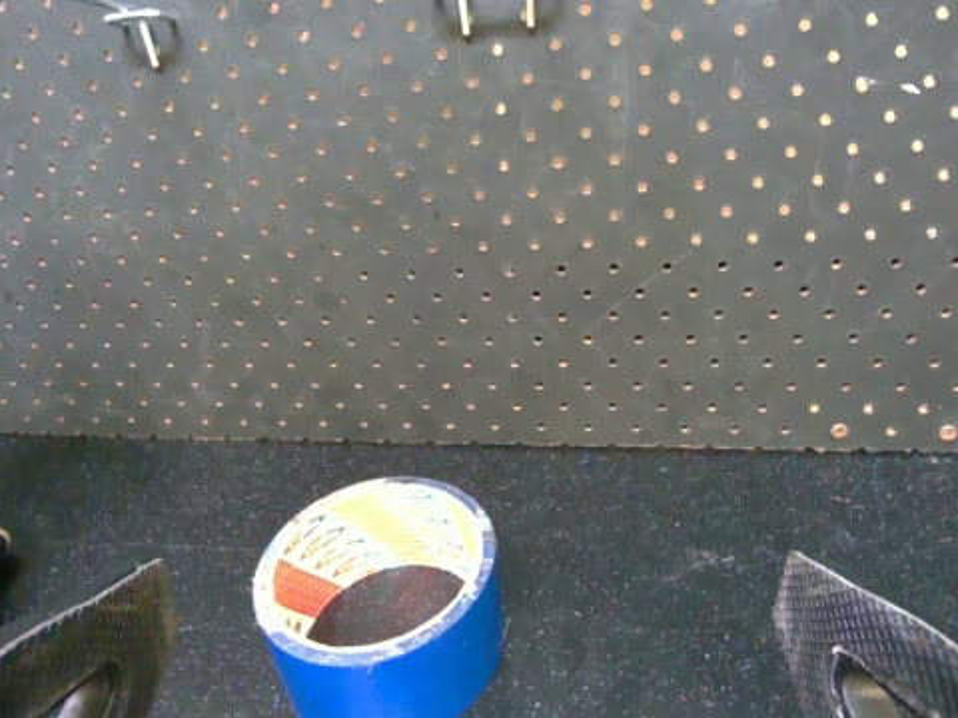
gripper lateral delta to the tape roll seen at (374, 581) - 4.8 centimeters left.
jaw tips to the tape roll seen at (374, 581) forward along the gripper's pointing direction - 13.6 centimeters.
